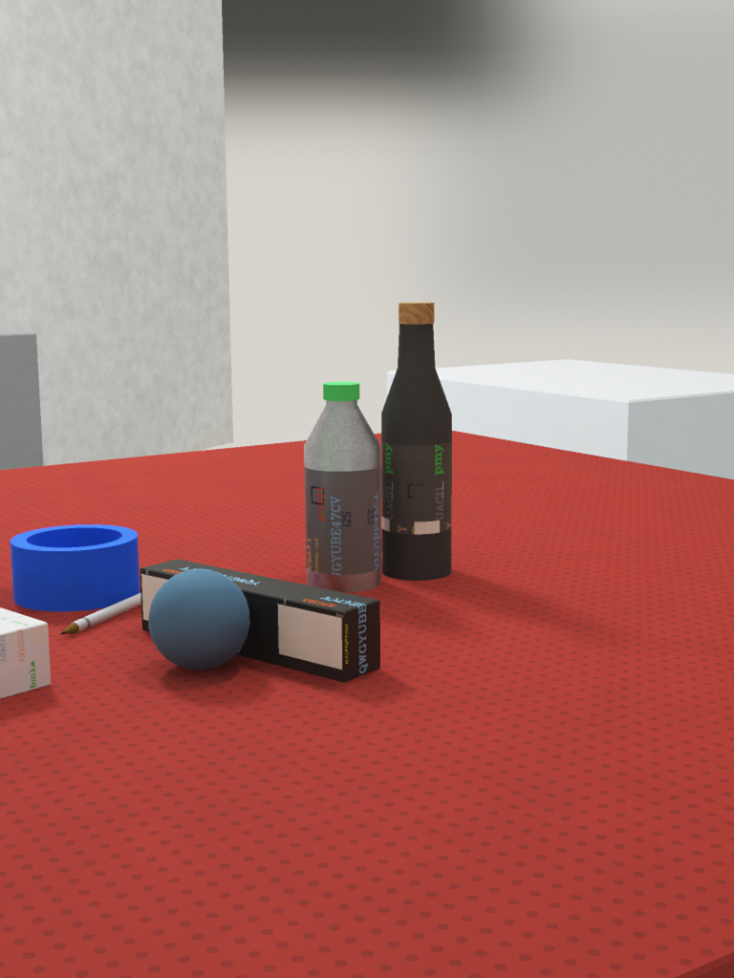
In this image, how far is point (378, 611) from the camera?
847 mm

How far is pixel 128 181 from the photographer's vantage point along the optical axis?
17.894 feet

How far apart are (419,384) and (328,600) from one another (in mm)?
281

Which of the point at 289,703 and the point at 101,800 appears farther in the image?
the point at 289,703

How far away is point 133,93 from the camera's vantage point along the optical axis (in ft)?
17.844

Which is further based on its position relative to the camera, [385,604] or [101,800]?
[385,604]

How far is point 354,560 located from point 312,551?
3.7 centimetres

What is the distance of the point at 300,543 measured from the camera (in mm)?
1231

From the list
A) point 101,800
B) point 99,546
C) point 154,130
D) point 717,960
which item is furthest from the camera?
point 154,130

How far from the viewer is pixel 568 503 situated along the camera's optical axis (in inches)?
55.82

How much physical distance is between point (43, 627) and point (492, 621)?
0.333 meters

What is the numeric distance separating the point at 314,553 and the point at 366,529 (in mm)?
47

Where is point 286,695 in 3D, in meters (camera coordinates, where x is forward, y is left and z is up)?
(0.804, 0.050, -0.129)

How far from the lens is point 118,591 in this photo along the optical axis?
1019mm

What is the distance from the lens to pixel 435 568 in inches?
42.88

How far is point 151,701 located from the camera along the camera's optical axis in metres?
0.796

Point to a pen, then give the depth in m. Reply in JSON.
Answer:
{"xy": [103, 615], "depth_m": 0.967}

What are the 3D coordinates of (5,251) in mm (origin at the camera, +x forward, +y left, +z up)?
(4835, 1356, 890)

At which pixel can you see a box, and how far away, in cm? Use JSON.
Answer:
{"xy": [292, 622], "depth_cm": 84.8}
